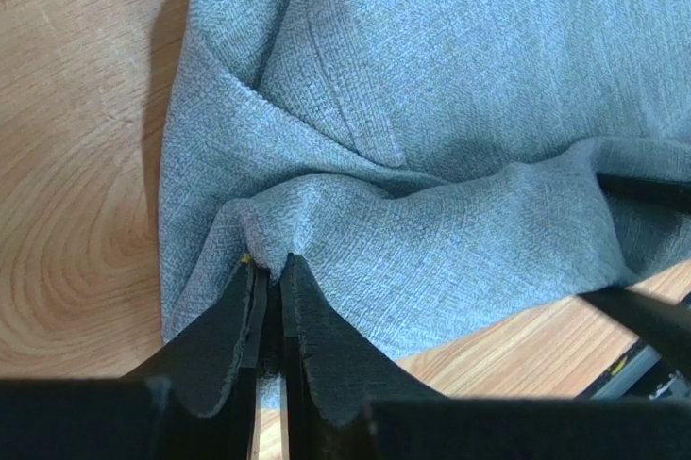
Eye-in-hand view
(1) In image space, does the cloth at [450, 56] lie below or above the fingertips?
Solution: above
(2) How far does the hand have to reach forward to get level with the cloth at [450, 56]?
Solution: 7.0 centimetres
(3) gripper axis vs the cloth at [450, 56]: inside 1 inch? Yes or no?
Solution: no
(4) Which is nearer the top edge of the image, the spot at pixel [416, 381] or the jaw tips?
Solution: the jaw tips
